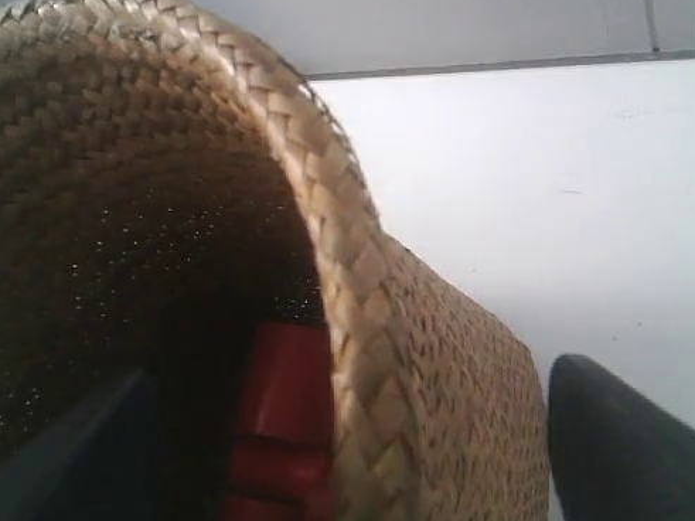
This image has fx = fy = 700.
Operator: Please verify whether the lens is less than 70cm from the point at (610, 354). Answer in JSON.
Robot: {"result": true}
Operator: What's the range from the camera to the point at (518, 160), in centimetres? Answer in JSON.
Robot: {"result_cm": 36.7}
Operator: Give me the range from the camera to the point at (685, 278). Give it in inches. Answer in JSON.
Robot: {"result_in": 12.3}
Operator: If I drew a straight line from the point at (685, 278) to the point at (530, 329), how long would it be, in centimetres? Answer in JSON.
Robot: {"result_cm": 7.1}
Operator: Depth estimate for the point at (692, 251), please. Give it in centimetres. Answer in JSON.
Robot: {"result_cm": 31.6}
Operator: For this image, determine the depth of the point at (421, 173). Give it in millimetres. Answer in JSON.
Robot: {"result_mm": 391}
